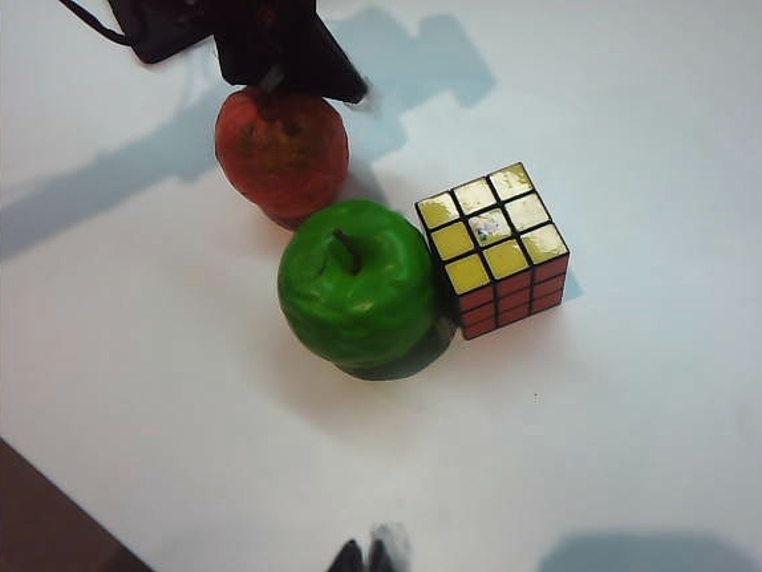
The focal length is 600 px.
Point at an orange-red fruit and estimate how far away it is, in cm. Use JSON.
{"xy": [282, 146], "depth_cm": 30.6}
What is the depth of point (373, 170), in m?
0.377
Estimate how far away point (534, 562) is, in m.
0.282
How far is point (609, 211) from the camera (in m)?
0.346
